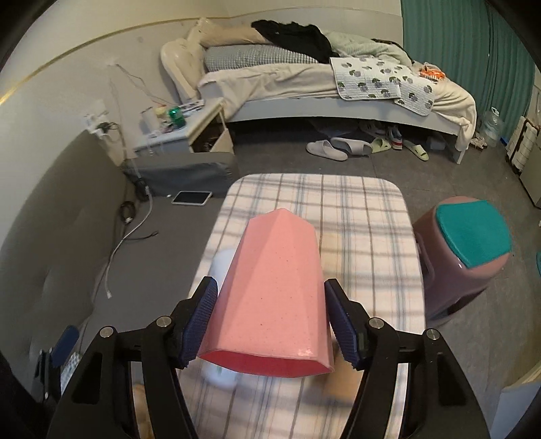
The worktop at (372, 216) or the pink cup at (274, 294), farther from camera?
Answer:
The worktop sits farther back.
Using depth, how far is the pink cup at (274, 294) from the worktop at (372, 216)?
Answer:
roughly 33.8 centimetres
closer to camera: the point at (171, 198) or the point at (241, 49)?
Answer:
It's the point at (171, 198).
